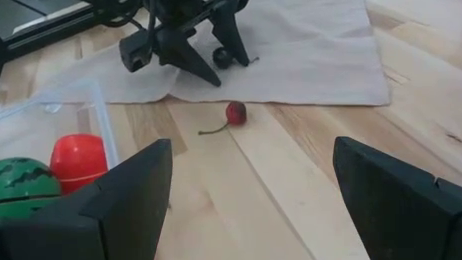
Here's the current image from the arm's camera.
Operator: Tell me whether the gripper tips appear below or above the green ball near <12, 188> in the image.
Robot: above
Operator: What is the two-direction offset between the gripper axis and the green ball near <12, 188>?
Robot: 151mm to the left, 78mm down
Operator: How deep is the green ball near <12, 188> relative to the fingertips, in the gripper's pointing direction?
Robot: 83mm
